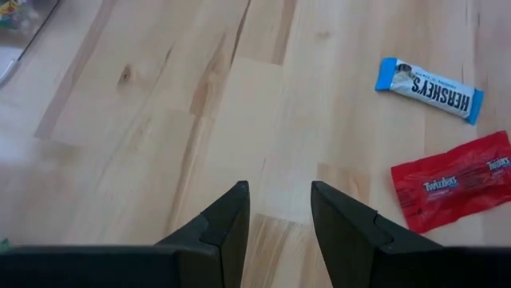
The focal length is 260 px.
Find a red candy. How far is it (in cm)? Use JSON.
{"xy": [457, 180], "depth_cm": 19.8}
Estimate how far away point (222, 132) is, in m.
0.21
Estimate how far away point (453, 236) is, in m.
0.19
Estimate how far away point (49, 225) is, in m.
0.18
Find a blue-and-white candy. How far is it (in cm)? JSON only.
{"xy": [429, 90], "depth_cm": 22.0}
